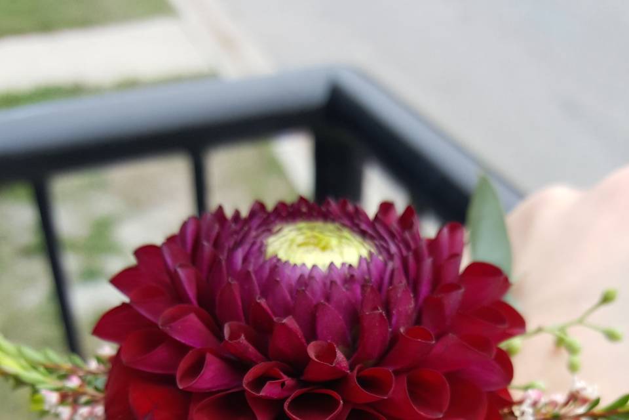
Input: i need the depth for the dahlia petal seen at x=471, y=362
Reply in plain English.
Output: Roughly 18.8 centimeters.
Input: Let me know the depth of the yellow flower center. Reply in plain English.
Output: The camera is 20.7 centimeters from the yellow flower center.
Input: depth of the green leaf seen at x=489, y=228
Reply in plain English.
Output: I'd estimate 25.4 centimeters.
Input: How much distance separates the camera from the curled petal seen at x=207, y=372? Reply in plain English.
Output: Approximately 18.4 centimeters.
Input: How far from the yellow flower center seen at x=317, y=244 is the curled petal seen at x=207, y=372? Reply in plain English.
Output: It comes to 3.5 centimeters.
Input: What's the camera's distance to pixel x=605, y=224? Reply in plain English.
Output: Roughly 26.1 centimeters from the viewpoint.
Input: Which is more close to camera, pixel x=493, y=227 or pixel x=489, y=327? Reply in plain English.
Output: Pixel x=489, y=327, it seems.
